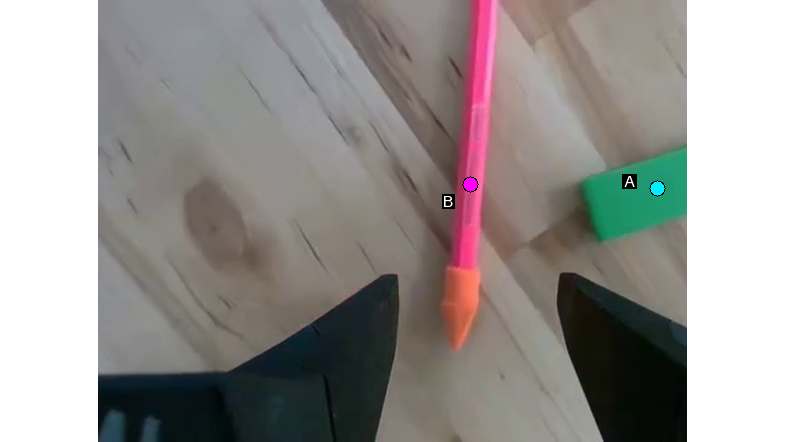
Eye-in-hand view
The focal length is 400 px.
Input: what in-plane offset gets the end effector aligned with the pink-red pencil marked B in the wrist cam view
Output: Left 0.3 centimeters; up 2.4 centimeters
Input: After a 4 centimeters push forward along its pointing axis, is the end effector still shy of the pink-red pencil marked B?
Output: No
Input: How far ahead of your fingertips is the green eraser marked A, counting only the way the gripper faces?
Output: Approx. 2.0 centimeters
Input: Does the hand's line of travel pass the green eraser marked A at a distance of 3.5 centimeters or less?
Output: No
